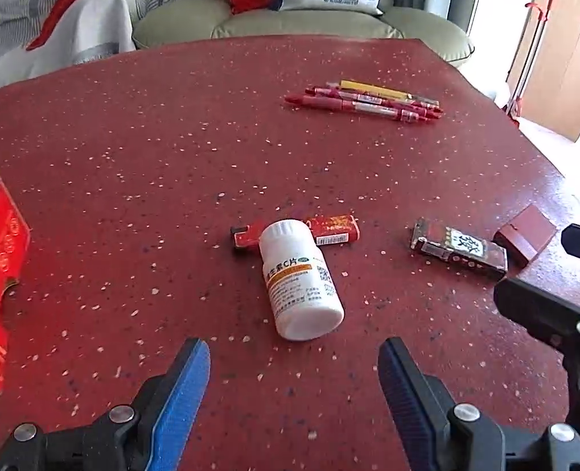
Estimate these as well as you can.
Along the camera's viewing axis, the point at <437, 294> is 0.193 m out.
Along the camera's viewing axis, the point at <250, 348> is 0.168 m out.
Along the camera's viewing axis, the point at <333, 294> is 0.160 m out.
